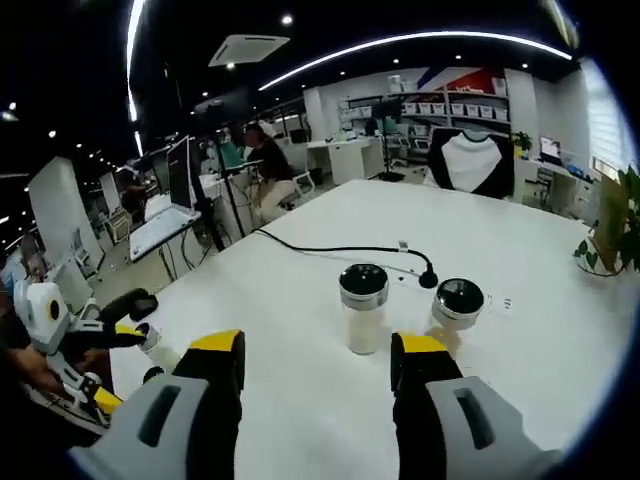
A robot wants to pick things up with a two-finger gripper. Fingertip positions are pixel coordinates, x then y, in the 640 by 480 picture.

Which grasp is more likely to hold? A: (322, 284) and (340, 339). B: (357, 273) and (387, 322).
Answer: B

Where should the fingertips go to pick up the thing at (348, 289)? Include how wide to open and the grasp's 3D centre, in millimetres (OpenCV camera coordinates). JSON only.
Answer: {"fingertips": [[332, 298], [396, 295]], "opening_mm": 75, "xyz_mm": [55, 67, 234]}

